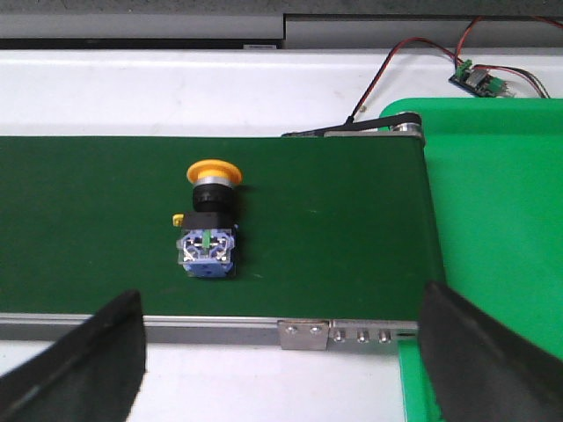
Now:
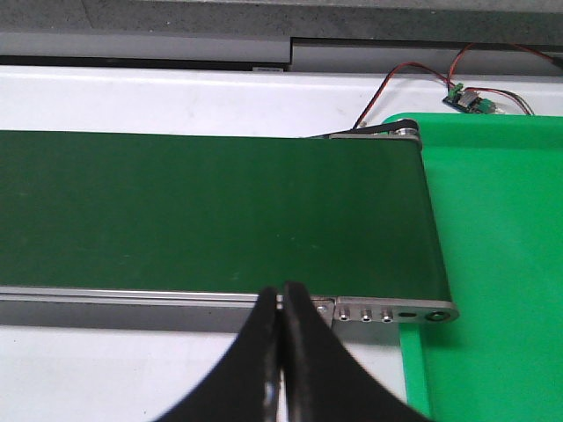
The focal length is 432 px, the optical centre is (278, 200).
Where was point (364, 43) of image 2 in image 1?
[364, 16]
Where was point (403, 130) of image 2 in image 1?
[405, 125]
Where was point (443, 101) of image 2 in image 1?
[450, 80]
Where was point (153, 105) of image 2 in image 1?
[137, 92]
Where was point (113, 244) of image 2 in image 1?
[93, 264]
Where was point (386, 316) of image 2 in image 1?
[384, 337]
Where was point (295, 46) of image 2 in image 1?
[288, 21]
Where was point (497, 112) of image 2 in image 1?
[508, 92]
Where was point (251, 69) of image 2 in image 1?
[241, 47]
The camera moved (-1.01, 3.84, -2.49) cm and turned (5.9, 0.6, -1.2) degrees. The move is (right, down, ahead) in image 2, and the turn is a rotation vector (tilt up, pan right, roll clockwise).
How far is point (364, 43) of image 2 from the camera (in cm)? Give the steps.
Same point in image 1: (364, 16)
Lens distortion: small
Corrected for the turn = (364, 16) rotated by (-5.9, -0.6, 1.2) degrees = (359, 69)
Parallax in y = 69 - 43 = 26 px
Pixels from centre = 69 - 200 = -131 px
Depth = (focal length * move down - pixels from centre * move ahead) / parallax = (432 * 3.84 - (-131) * (-2.49)) / 26 = (1658.88 - 326.19) / 26 = 1332.69 / 26 = 51.3 cm
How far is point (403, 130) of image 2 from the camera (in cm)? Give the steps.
Same point in image 1: (405, 125)
Lens distortion: small
Corrected for the turn = (405, 125) rotated by (-5.9, -0.6, 1.2) degrees = (400, 173)
Parallax in y = 173 - 130 = 43 px
Pixels from centre = 173 - 200 = -27 px
Depth = (focal length * move down - pixels from centre * move ahead) / parallax = (432 * 3.84 - (-27) * (-2.49)) / 43 = (1658.88 - 67.23) / 43 = 1591.65 / 43 = 37.0 cm
